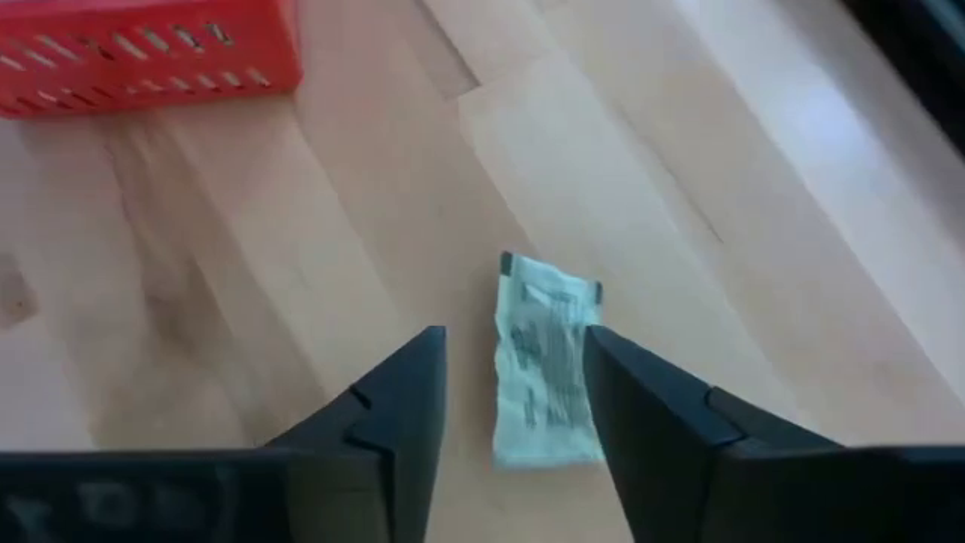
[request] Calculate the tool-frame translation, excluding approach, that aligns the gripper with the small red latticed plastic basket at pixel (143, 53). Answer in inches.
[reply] The in-plane displacement from the gripper axis to the small red latticed plastic basket at pixel (143, 53) amounts to 3.6 in left and 2.5 in up.
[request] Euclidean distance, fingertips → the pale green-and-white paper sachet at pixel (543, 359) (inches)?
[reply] The pale green-and-white paper sachet at pixel (543, 359) is 1.0 in away.
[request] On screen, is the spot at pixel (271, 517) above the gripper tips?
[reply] No.
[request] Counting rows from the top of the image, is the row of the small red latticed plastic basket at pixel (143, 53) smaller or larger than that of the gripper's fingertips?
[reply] The row number is smaller for the small red latticed plastic basket at pixel (143, 53).
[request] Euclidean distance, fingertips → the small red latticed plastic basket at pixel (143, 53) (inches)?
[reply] The small red latticed plastic basket at pixel (143, 53) is 4.5 in away.
